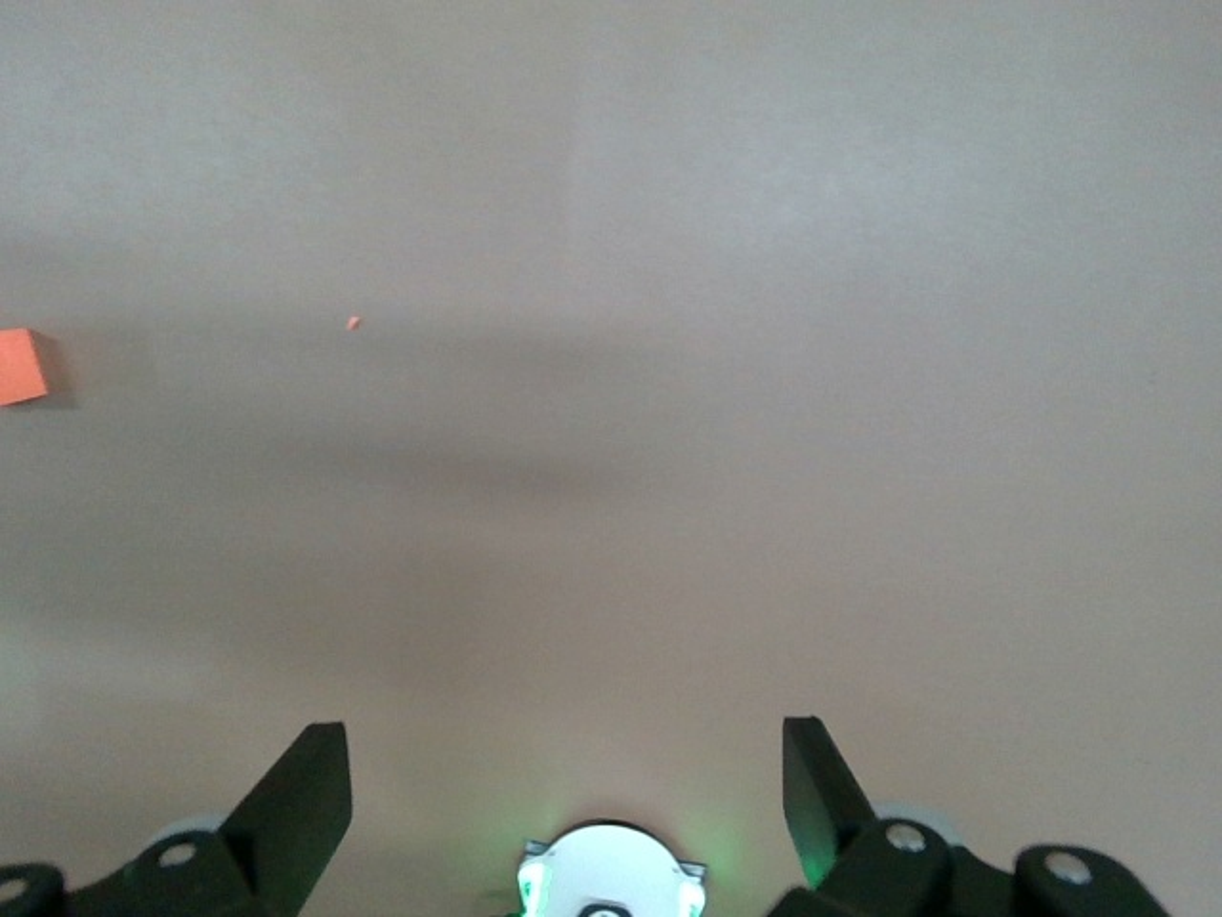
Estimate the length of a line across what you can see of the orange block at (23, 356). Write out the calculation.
Physical span ≈ 6.3 cm
Edges: (23, 329), (23, 400)
Span in the image = 400 − 329 = 71 px
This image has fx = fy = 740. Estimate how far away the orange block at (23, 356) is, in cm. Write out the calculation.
Depth = focal length × physical span / span in the image = 740 × 6.3 / 71 = 65.7 cm
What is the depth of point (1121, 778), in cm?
67.6
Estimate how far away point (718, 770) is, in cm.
71.5
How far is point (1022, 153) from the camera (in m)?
0.541
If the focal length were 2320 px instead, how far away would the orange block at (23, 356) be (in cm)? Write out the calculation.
Depth = focal length × physical span / span in the image = 2320 × 6.3 / 71 = 205.9 cm
